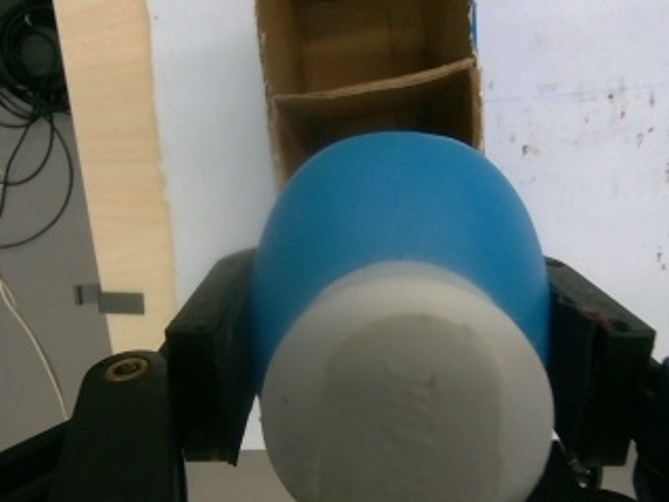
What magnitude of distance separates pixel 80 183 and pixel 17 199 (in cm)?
16.6

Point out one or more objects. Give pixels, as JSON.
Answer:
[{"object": "box", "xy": [371, 84]}, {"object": "bottle", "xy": [402, 260]}]

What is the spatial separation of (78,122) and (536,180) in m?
0.396

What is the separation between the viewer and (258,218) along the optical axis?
15.26 inches

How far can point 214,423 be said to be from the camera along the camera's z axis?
0.073 metres

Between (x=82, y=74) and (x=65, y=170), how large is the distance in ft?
2.609

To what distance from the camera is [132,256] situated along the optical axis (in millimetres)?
420

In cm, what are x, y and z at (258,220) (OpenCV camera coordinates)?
(-6.5, -2.6, 38.8)

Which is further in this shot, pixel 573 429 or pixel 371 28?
pixel 371 28

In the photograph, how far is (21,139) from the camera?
42.23 inches

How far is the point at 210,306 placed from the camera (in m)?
0.078

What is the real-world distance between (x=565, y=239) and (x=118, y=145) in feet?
1.278

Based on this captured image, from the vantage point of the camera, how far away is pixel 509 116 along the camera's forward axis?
0.352 meters

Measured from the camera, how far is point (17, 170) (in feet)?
3.563

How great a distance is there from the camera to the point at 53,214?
43.21 inches

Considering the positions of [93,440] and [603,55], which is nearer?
[93,440]

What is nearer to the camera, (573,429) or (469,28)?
(573,429)

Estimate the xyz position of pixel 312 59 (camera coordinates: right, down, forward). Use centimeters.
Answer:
(-1.7, -14.9, 35.3)
